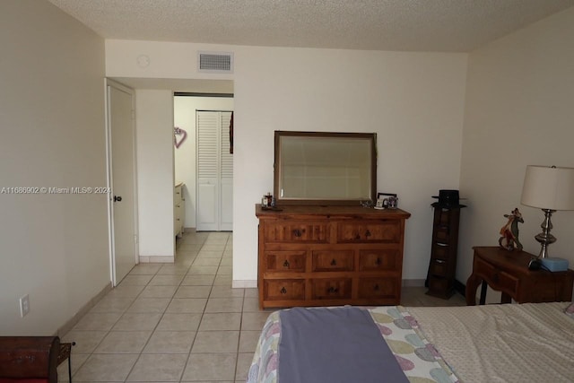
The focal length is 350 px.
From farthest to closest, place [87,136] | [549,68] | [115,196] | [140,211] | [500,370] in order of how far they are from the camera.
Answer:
1. [140,211]
2. [115,196]
3. [87,136]
4. [549,68]
5. [500,370]

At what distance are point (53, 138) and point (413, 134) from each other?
326 cm

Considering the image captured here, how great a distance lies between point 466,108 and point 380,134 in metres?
0.93

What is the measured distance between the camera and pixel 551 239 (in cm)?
234

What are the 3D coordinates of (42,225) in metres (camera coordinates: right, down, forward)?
(-1.72, 0.24, 2.47)

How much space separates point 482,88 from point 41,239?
398 centimetres

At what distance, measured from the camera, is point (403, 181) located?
3766 mm

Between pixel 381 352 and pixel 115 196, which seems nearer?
pixel 381 352

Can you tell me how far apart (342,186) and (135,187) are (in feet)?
8.34

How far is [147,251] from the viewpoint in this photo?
4551 millimetres

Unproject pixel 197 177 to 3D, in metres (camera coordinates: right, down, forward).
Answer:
(-1.55, -0.25, 6.12)

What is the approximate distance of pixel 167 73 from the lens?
352 centimetres

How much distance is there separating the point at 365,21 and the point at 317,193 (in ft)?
5.35

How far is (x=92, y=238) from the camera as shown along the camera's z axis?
10.6ft

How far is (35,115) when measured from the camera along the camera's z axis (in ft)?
7.79

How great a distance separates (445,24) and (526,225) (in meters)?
1.76

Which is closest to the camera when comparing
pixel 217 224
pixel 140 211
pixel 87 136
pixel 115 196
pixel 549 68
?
pixel 549 68

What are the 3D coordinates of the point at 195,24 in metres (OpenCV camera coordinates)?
(-0.78, -1.42, 2.99)

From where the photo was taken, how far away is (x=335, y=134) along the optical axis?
144 inches

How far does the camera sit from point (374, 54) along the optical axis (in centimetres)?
362

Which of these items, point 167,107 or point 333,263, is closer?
point 333,263

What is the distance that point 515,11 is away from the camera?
8.48ft

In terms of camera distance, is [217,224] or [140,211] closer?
[140,211]
